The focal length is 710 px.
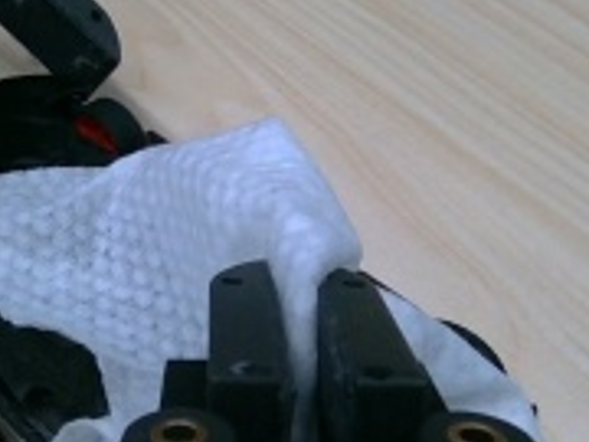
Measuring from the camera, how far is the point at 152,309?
0.100m

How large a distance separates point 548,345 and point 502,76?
9.2cm

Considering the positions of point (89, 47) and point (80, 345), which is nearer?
point (80, 345)

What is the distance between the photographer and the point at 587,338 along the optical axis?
6.64 inches

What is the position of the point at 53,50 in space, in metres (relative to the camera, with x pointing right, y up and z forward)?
(-0.059, 0.041, 0.170)

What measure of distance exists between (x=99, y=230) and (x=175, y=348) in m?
0.023

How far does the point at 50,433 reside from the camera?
0.325 feet

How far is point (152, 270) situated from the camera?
102mm

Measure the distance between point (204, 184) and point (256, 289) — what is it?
0.060 feet

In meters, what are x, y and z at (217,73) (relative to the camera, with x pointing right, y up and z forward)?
(-0.024, 0.044, 0.214)

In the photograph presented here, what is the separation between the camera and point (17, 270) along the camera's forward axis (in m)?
0.107

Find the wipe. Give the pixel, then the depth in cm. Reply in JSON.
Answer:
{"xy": [178, 260], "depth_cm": 10.1}

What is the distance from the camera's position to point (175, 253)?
10.1 cm

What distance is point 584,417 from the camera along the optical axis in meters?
0.156

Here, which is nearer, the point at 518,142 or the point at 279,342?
the point at 279,342

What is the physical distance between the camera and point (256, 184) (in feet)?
0.319

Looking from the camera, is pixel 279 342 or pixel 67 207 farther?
pixel 67 207

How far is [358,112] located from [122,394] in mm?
131
